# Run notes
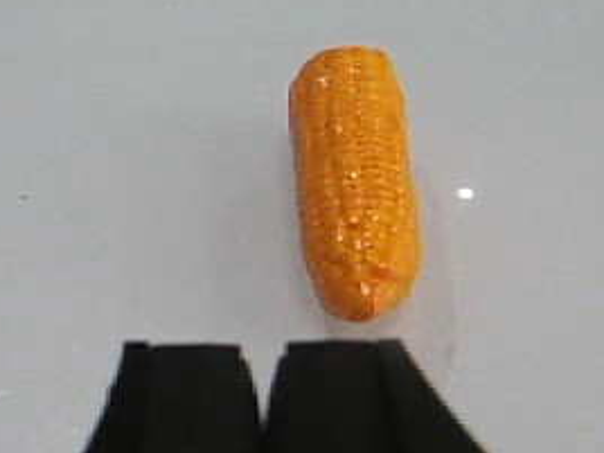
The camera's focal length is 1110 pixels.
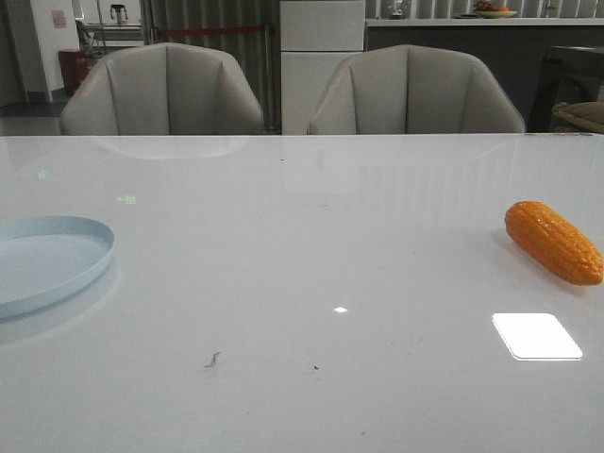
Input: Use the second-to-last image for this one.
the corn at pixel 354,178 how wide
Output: ~39 mm
